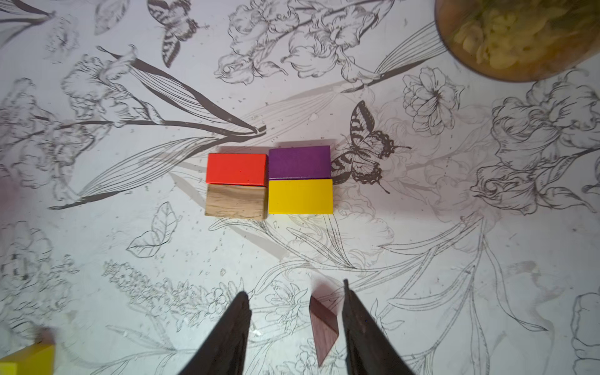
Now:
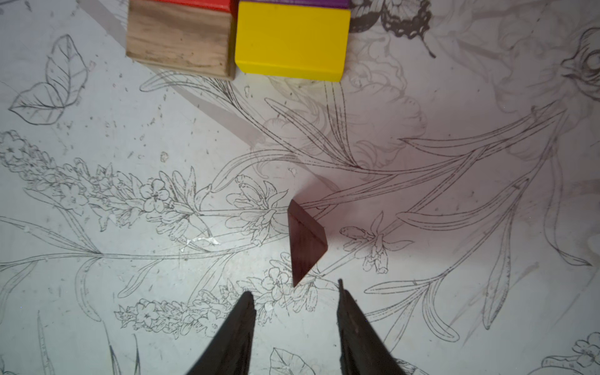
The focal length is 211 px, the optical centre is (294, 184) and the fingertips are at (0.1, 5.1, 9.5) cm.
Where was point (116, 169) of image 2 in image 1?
[190, 283]
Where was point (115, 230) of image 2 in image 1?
[187, 330]
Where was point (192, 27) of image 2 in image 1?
[243, 196]
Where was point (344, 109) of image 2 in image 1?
[338, 229]
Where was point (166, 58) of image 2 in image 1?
[228, 215]
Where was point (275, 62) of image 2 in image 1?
[292, 210]
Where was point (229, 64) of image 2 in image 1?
[264, 214]
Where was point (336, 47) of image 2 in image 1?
[326, 198]
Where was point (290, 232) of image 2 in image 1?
[312, 322]
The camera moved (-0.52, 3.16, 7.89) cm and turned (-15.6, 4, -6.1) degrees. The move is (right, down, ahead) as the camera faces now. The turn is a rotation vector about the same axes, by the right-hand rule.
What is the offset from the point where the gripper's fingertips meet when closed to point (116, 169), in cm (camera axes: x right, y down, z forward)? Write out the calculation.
Match in image 1: (190, 283)
Lens distortion: small
With the camera's turn undone = (190, 283) rotated by (15.6, -4, 6.1) degrees = (173, 210)
Parallax in x = 173 − 116 = 57 px
Pixels from centre = 173 − 294 = -121 px
Depth = (focal length × move right − pixels from centre × move ahead) ÷ parallax = (211 × (-0.52) − (-121) × 7.89) ÷ 57 = (-109.72 − (-954.69)) ÷ 57 = 844.97 ÷ 57 = 14.8 cm
Right of the camera = (x − centre x) × depth ÷ focal length = (116 − 294) × 14.8 ÷ 211 = -12.5 cm
Down from the camera = (y − centre y) × depth ÷ focal length = (169 − 184) × 14.8 ÷ 211 = -1.1 cm
From the fingertips = (right, down, depth) − fingertips = (-12.5, -1.1, 14.8) − (0.1, 5.1, 9.5) = (-12.6, -6.2, 5.3) cm
Would the fingertips close on that exact spot? no
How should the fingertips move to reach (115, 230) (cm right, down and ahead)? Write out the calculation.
Match in image 1: (187, 330)
Lens distortion: small
With the camera's turn undone = (187, 330) rotated by (15.6, -4, 6.1) degrees = (172, 250)
Parallax in x = 172 − 115 = 57 px
Pixels from centre = 172 − 294 = -122 px
Depth = (focal length × move right − pixels from centre × move ahead) ÷ parallax = (211 × (-0.52) − (-122) × 7.89) ÷ 57 = (-109.72 − (-962.58)) ÷ 57 = 852.86 ÷ 57 = 15.0 cm
Right of the camera ≈ -12.8 cm
Down from the camera ≈ 3.1 cm
From the fingertips = (right, down, depth) − fingertips = (-12.8, 3.1, 15.0) − (0.1, 5.1, 9.5) = (-12.9, -2.0, 5.5) cm
Would the fingertips close on that exact spot? no
